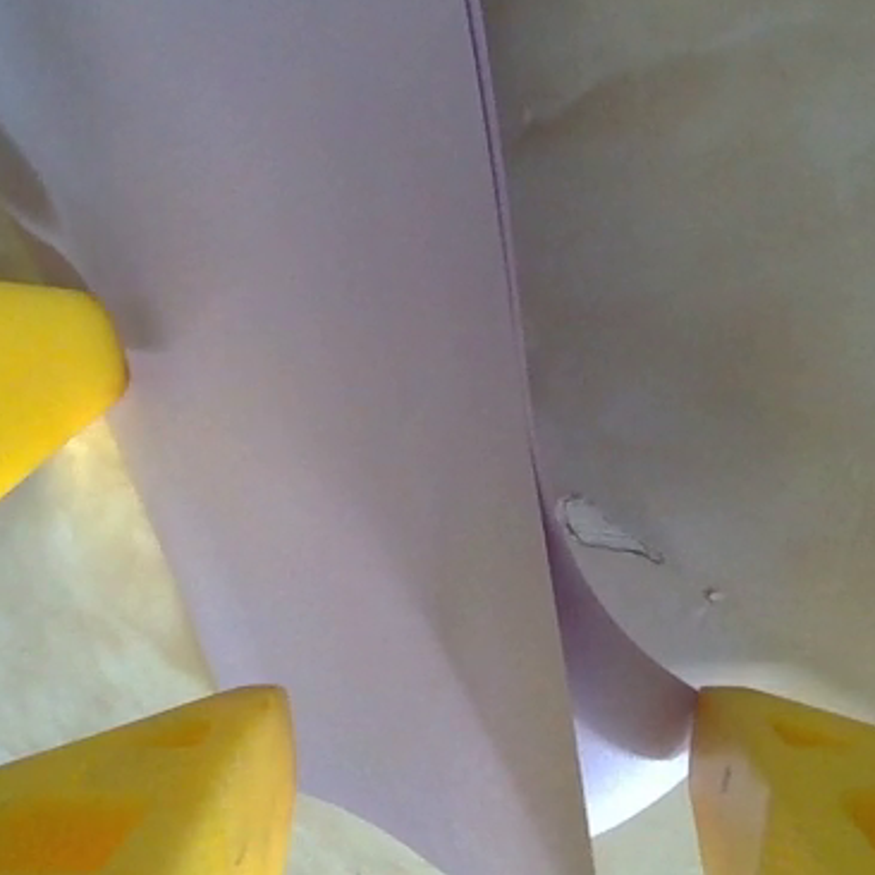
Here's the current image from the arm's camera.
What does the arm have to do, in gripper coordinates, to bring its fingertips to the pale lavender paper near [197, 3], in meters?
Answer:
left: 0.035 m, up: 0.064 m and forward: 0.052 m
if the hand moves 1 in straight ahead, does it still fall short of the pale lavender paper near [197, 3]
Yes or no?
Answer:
yes
